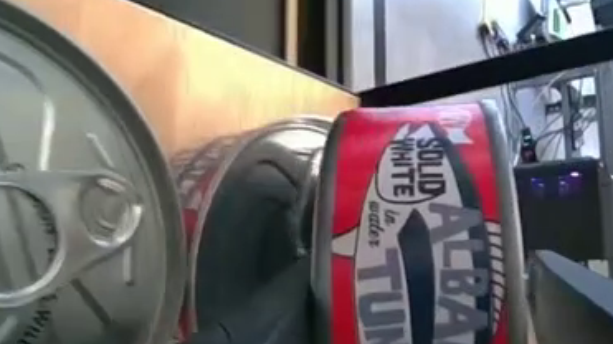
**Would moving the silver-topped can at (14,215) leftward in the camera view bring it horizontally closer to the red-labelled tuna can at (418,296)?**
No

**To place a caption next to the silver-topped can at (14,215) outside the gap between the silver-topped can at (14,215) and the gripper, should it sit to the right or left of the silver-topped can at (14,215)?**
Left

**If the red-labelled tuna can at (418,296) were shoved to the left across the picture, would it head toward the middle or the edge?**
The middle

